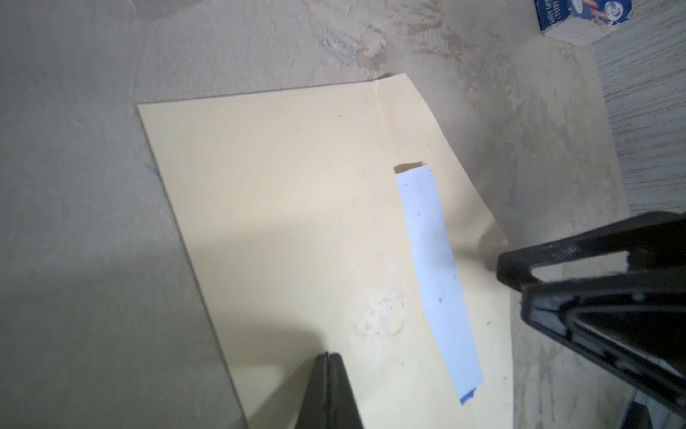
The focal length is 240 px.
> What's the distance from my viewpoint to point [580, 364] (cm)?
~21.7 centimeters
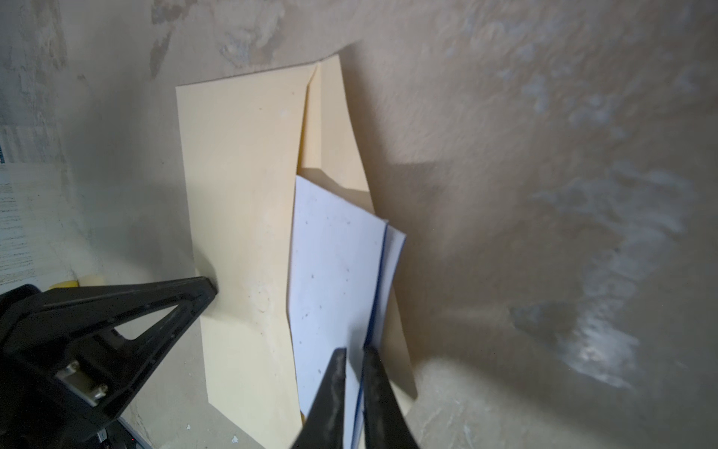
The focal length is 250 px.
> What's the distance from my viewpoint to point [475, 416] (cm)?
~9.7 centimeters
